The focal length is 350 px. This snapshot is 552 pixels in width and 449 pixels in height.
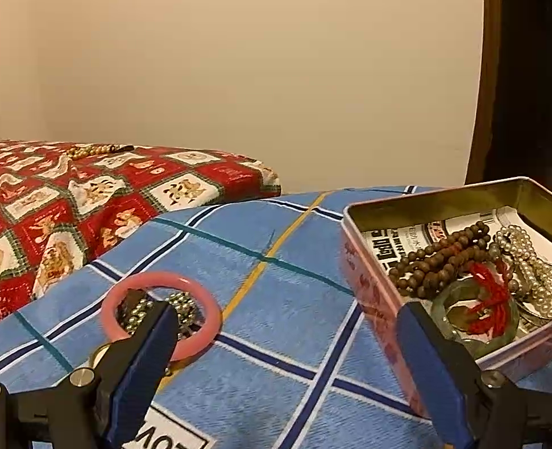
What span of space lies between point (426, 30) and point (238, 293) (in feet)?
3.85

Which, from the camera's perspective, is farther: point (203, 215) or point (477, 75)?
point (477, 75)

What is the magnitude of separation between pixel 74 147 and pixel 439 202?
72.9 cm

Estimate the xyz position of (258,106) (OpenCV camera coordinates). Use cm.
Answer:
(-7.3, -48.1, 137.2)

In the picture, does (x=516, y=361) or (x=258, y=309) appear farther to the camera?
(x=258, y=309)

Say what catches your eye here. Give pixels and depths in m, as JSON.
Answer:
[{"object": "blue checked cloth", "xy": [282, 276], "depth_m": 0.252}]

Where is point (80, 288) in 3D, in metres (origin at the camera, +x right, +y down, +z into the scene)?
(-0.148, 0.049, 0.233)

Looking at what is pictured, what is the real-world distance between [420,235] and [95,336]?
258 mm

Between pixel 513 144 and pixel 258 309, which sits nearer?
pixel 258 309

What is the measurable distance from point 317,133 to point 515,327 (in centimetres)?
124.2

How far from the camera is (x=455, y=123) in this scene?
1.12 metres

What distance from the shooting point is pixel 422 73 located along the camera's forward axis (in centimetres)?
108.1

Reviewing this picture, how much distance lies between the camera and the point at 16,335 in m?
0.18

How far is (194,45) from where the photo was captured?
1322mm

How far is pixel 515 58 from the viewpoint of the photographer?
2012 mm

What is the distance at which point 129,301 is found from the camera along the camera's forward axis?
21.4 cm

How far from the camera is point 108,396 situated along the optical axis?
6.7cm

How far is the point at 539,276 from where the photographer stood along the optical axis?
0.21m
